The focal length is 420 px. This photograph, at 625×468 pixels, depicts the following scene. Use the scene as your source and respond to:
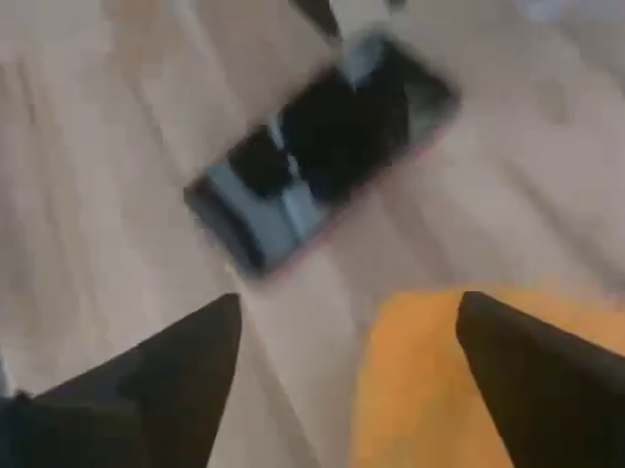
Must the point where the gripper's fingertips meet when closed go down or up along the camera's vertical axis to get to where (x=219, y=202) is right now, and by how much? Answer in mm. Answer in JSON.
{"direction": "up", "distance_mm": 37}

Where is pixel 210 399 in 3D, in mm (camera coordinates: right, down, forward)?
(-20, 33, 82)

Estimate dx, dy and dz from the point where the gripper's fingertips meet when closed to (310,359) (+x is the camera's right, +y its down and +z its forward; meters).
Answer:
(-0.011, 0.040, 0.091)

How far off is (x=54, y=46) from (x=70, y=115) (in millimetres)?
67

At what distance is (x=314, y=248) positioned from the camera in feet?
0.711

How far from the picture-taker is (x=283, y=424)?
193mm

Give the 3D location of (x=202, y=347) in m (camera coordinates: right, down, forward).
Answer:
(-0.020, 0.021, 0.076)

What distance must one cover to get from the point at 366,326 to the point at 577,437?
0.136m

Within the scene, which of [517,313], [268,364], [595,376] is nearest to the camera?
[595,376]

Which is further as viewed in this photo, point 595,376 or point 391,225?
point 391,225

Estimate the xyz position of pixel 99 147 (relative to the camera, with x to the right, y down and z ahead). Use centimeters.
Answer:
(-13.4, -5.5, 26.5)

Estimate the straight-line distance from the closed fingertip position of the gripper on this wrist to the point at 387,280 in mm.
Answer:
100

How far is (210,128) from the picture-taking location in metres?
0.254

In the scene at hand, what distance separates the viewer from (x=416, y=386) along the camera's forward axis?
0.176 m

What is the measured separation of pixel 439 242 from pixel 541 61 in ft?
0.385

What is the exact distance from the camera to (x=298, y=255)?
21.7cm

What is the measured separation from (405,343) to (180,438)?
13.3 cm

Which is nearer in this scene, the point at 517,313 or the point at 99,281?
the point at 517,313

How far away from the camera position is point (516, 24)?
9.37 inches

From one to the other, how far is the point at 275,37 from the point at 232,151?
8.4 cm

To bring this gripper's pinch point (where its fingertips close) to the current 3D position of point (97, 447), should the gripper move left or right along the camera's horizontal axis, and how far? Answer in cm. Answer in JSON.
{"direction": "left", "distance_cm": 3.4}

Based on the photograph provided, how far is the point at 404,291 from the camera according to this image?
0.664ft

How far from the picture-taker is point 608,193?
200mm

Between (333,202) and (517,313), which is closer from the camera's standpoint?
(517,313)

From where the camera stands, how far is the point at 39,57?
0.989 feet

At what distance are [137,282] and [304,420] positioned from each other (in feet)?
0.379

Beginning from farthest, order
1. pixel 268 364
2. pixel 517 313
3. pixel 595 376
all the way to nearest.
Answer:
pixel 268 364 → pixel 517 313 → pixel 595 376
